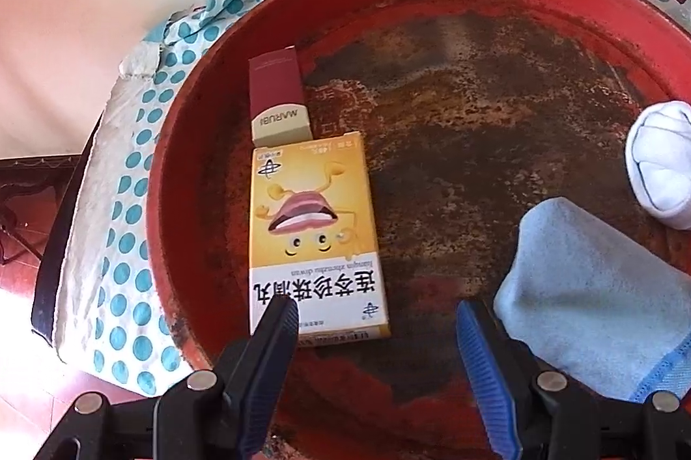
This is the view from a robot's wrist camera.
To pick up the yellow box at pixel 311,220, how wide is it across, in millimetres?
49 millimeters.
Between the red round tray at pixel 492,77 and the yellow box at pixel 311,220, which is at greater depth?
The red round tray.
